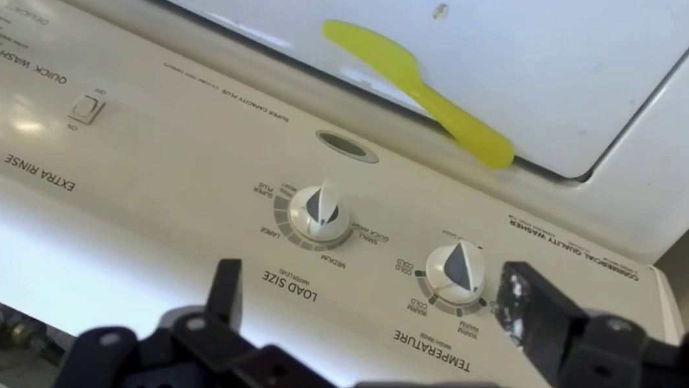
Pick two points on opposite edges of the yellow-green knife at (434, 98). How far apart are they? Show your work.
Actual size ≈ 16.7 cm
Endpoints: (338, 21), (512, 161)
Size in the image = √((512 - 338)² + (161 - 21)²) = 223 px
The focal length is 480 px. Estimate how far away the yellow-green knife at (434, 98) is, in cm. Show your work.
Distance from the camera = focal length · actual size / size in the image = 480 · 16.7 / 223 = 35.9 cm
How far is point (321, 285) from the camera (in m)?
0.294
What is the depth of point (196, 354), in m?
0.104
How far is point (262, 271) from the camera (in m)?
0.291
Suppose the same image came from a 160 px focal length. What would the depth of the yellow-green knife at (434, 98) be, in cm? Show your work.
Distance from the camera = focal length · actual size / size in the image = 160 · 16.7 / 223 = 12.0 cm
